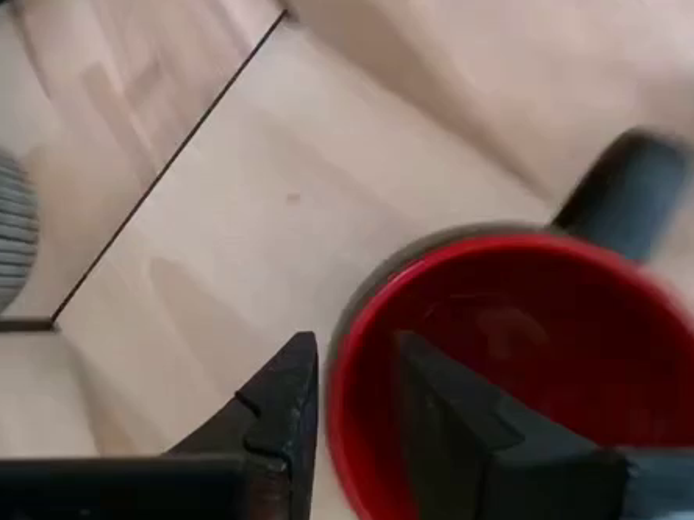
Taking the dark red mug @ (604, 327) as the starting point, is the handle @ (624, 200) up or down in the frame?
1: up 2: down

1

gripper moves left: farther from the handle @ (624, 200)?
1: Yes 2: No

1

In the direction the gripper is pointing, would moving 6cm take the fingertips beyond the handle @ (624, 200)?
1: Yes 2: No

1

